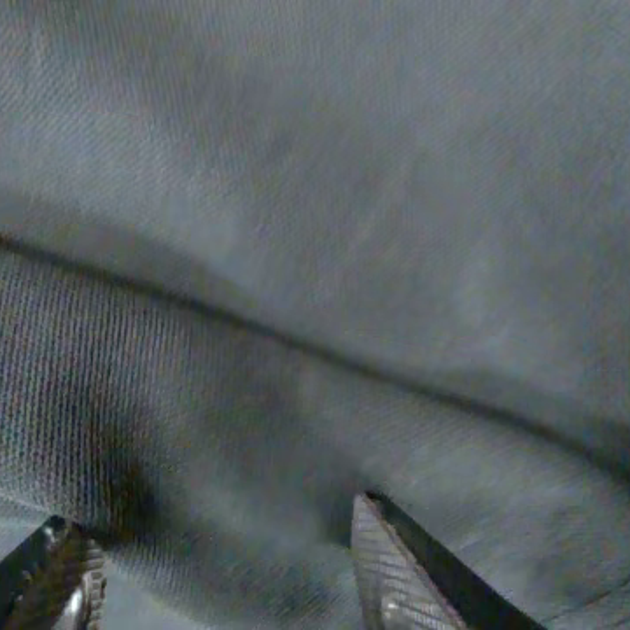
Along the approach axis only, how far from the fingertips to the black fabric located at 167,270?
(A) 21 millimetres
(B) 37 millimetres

A

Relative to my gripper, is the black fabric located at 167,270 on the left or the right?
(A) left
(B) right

A

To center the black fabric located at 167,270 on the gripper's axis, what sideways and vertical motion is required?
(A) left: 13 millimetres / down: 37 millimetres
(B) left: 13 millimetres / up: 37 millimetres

B

